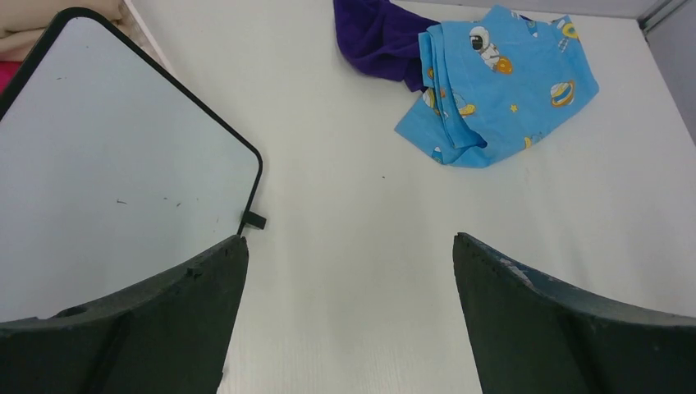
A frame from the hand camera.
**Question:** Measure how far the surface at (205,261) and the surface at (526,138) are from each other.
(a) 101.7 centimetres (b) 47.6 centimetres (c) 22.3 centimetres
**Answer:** b

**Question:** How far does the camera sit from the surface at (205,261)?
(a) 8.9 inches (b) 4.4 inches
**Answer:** b

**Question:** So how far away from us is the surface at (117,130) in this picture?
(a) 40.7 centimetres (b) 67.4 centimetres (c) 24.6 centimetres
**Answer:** c

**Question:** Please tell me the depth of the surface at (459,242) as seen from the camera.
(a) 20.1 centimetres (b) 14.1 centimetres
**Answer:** b

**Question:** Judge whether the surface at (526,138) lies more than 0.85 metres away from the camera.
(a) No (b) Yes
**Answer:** a

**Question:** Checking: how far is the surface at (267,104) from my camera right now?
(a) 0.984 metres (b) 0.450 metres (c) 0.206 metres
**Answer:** b

